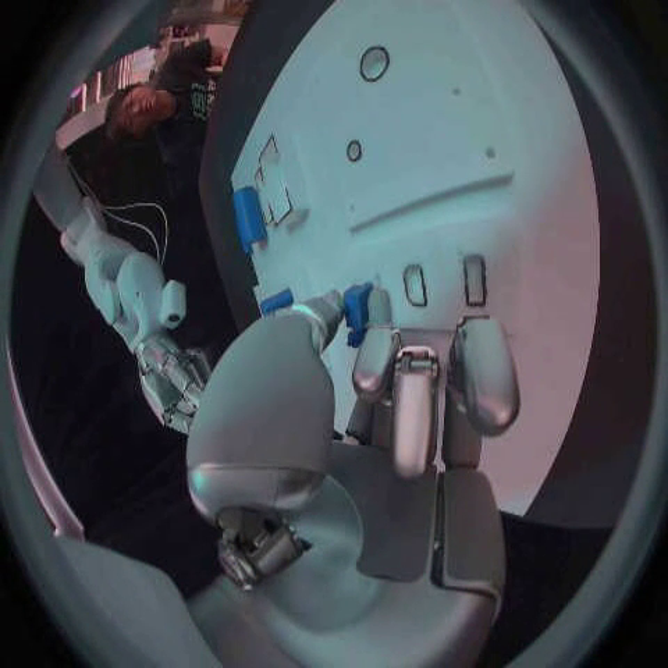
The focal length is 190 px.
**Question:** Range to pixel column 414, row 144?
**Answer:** It's about 81mm away.

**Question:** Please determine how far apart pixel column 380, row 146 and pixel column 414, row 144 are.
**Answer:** Best guess: 22mm.

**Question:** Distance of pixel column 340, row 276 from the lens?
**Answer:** Roughly 161mm from the viewpoint.

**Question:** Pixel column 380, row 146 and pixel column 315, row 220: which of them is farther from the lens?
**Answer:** My answer is pixel column 315, row 220.

